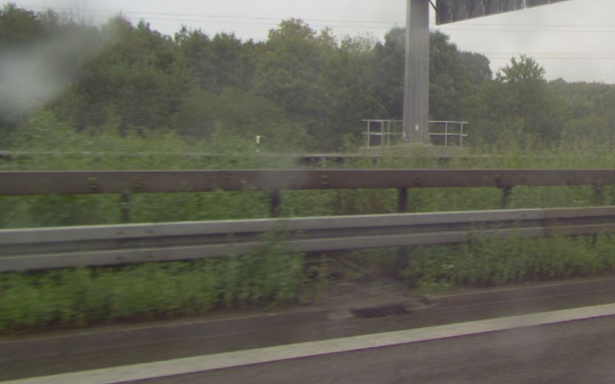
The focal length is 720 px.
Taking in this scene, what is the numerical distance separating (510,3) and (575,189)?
19.0 metres

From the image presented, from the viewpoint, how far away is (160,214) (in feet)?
22.4

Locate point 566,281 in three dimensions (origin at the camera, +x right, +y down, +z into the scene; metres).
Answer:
(2.72, 0.92, 7.27)

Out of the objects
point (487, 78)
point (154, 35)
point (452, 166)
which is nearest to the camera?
point (452, 166)

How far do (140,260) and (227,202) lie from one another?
86cm

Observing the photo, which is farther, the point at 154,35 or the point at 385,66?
the point at 154,35

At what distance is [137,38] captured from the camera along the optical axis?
6047cm

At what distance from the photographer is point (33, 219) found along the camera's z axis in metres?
6.13

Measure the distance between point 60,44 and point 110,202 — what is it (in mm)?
44425

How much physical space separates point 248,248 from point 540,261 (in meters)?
3.10

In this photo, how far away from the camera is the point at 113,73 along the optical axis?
4806 centimetres

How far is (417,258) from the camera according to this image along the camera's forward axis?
7.10 metres

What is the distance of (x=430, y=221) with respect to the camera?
7103 mm

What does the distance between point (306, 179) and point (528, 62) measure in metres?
53.9

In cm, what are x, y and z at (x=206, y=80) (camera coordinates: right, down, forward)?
(-811, -891, 6073)

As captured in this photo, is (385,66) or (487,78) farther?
(487,78)

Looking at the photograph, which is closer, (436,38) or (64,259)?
(64,259)

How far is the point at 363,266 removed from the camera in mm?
7794

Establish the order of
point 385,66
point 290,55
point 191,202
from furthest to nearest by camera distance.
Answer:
point 290,55, point 385,66, point 191,202

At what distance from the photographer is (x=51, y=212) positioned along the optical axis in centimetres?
645

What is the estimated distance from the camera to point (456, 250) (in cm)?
716

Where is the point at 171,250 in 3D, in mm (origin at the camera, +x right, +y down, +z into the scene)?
(-1084, 449, 6262)

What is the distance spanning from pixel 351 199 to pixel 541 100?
52.7 metres
